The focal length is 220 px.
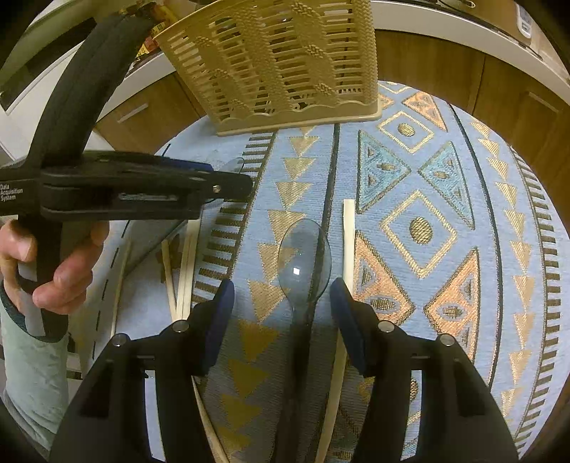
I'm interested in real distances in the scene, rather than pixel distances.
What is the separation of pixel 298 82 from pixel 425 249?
164 millimetres

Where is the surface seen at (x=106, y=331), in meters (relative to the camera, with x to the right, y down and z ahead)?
(-0.193, 0.108, 0.162)

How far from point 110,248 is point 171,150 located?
0.508 ft

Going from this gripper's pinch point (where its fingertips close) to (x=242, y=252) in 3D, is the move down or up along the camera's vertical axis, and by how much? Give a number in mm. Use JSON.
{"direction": "up", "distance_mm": 22}

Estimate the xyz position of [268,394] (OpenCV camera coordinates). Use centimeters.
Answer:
(-0.9, 9.9, 10.7)

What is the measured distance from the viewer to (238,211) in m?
0.174

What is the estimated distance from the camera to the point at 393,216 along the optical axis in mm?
135

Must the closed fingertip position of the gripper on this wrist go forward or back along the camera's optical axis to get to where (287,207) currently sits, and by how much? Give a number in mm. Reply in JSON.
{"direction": "forward", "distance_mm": 32}

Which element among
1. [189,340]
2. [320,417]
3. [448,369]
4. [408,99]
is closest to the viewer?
[448,369]

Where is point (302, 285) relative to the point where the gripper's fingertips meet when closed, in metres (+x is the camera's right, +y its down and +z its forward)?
(0.011, -0.003, 0.004)

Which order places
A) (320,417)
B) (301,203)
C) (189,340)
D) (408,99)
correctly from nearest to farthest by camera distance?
(189,340) → (320,417) → (301,203) → (408,99)

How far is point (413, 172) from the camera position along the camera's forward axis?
0.470ft

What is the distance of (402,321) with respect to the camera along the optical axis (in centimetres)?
10.6

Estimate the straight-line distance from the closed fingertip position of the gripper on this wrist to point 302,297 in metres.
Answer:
0.011

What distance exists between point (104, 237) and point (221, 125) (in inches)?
6.76

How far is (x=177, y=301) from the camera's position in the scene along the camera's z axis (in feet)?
0.506

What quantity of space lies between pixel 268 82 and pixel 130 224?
217 mm

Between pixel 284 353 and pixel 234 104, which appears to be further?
pixel 234 104

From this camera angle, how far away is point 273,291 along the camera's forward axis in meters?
0.137

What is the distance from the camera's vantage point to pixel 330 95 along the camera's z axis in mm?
164

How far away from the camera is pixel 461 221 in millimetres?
116

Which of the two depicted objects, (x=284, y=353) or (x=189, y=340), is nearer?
(x=189, y=340)

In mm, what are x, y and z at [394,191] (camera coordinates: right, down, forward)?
(79, -29, 142)

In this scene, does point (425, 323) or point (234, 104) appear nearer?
point (425, 323)

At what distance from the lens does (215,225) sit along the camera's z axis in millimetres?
174

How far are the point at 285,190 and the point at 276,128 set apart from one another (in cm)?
8.2

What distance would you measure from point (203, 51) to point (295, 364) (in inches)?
9.61
